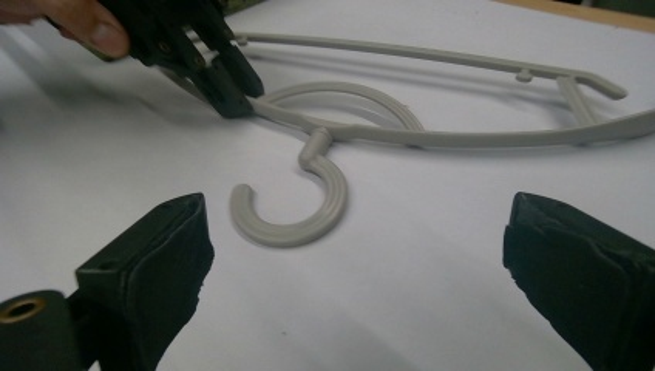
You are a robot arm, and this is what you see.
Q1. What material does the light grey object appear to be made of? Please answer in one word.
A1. Plastic

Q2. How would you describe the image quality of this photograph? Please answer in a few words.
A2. Somewhat soft and grainy

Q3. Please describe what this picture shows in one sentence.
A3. A light grey clothes hanger lies on a white surface while a dark gripper near a hand reaches it at the upper left, and two dark gripper fingers frame the lower part of the view.

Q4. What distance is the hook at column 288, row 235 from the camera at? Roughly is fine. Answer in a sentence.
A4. The distance from the camera to the hook at column 288, row 235 is 170 mm.

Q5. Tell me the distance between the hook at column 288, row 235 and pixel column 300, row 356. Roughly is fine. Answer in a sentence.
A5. Measured point to point, the hook at column 288, row 235 and pixel column 300, row 356 are 57 mm apart.

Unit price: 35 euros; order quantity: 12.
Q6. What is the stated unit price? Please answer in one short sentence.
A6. The stated unit price is 35 euros.

